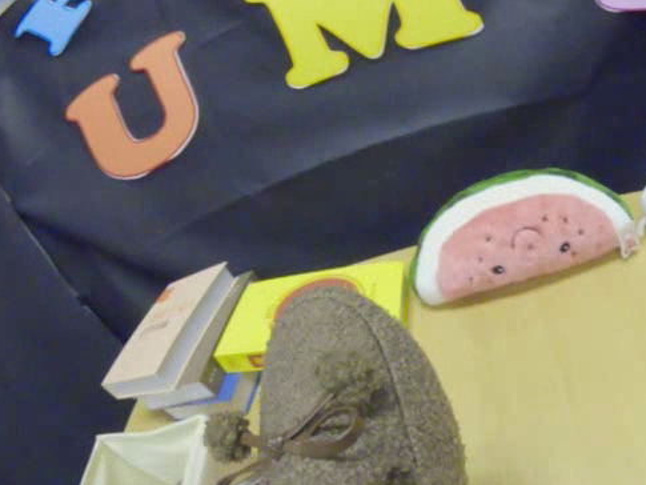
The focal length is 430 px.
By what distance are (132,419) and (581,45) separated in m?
1.094

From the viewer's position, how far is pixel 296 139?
802 millimetres

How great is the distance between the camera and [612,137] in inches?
25.92

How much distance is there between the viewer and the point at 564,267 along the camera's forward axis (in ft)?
1.583

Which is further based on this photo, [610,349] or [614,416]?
[610,349]

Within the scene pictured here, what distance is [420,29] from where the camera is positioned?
25.74 inches

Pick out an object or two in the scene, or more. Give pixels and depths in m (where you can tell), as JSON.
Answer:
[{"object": "watermelon plush", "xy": [521, 233], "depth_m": 0.476}, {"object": "brown fuzzy shoe", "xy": [364, 423]}, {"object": "yellow box", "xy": [253, 328], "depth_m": 0.589}]

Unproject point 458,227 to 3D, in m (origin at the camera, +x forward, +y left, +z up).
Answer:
(0.507, -0.163, 0.024)

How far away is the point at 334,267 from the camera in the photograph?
0.916 m

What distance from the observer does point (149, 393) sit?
22.34 inches

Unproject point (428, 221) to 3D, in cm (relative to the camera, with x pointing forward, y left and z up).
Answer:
(82.6, -20.2, 4.8)

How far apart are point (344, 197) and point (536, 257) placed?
43.7cm

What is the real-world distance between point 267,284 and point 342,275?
5.11 inches

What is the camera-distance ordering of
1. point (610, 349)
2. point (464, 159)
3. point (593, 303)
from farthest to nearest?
point (464, 159) > point (593, 303) > point (610, 349)

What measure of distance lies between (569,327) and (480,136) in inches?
17.99

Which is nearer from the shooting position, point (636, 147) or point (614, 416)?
point (614, 416)

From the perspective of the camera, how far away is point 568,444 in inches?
11.18

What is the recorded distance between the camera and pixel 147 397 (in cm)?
58.2
